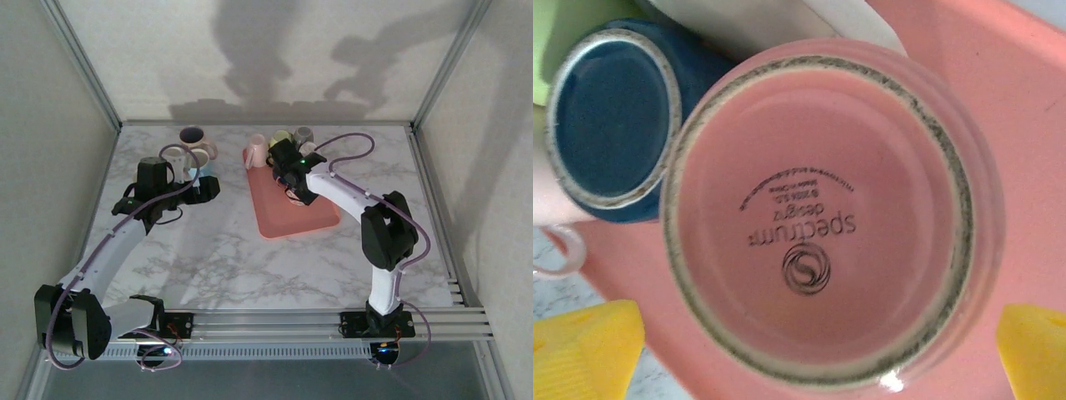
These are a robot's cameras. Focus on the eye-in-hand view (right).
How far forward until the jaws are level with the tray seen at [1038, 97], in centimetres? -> 9.9 centimetres.
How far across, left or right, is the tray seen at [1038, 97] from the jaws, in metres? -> Right: 0.101 metres.
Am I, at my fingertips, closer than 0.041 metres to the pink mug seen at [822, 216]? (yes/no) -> Yes.
